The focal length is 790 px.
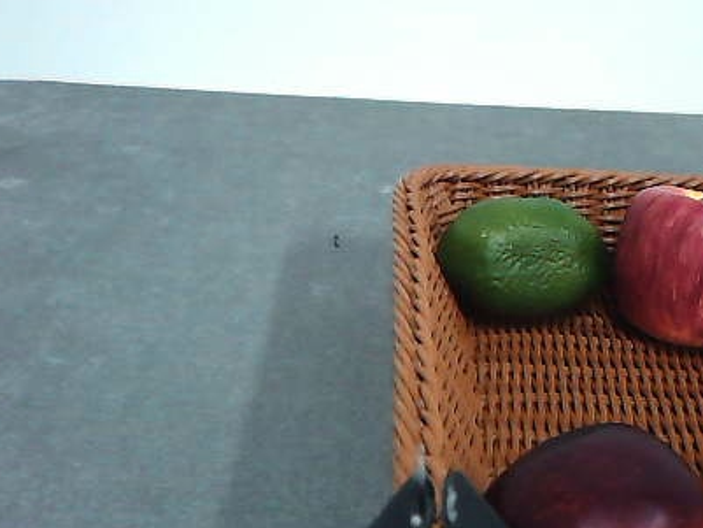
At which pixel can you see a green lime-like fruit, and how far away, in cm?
[525, 256], 35.0 cm

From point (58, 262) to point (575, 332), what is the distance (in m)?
0.28

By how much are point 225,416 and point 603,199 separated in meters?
0.22

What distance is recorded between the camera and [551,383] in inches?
13.28

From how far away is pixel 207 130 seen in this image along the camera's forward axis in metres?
0.65

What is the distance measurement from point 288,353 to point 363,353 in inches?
1.38

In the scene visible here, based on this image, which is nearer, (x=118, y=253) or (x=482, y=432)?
(x=482, y=432)

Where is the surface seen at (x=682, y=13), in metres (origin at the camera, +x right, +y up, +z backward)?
(0.288, 0.219, -0.682)

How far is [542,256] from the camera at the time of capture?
0.35m

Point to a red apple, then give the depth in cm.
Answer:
(696,264), 32.5 cm

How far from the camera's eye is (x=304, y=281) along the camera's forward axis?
0.44 metres

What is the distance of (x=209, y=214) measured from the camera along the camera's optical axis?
512mm

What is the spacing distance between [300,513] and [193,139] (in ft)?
1.32

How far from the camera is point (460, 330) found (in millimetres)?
354

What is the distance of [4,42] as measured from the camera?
733mm

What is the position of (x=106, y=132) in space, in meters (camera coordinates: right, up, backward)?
(-0.184, 0.099, -0.639)

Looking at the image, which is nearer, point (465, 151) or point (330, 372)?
point (330, 372)

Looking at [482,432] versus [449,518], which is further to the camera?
[482,432]

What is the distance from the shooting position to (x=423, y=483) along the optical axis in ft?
0.40
